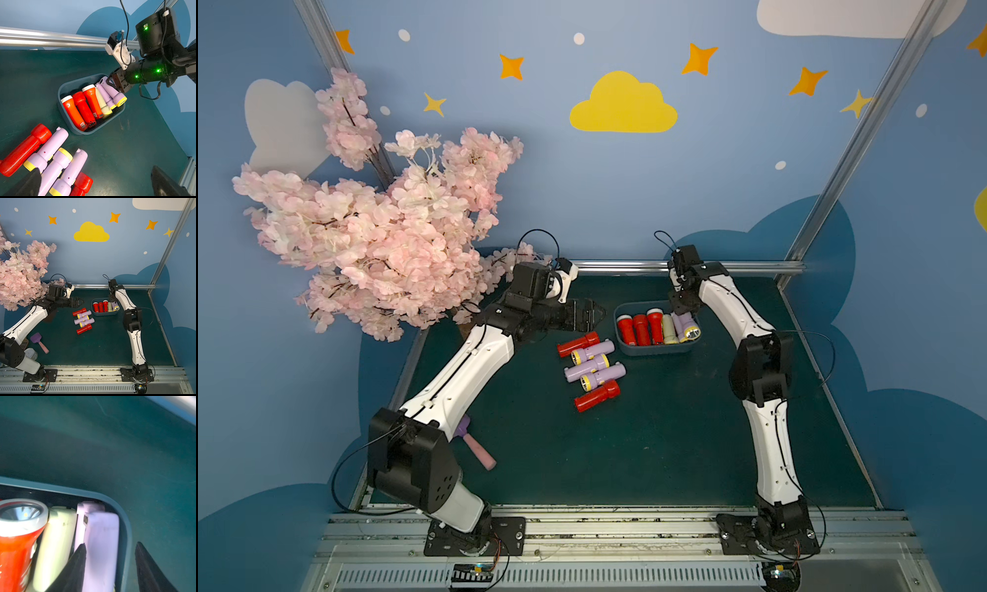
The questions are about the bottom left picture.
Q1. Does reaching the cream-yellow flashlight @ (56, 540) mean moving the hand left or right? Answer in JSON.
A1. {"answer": "left"}

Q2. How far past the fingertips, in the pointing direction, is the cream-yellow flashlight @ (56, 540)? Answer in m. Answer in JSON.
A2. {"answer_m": 0.032}

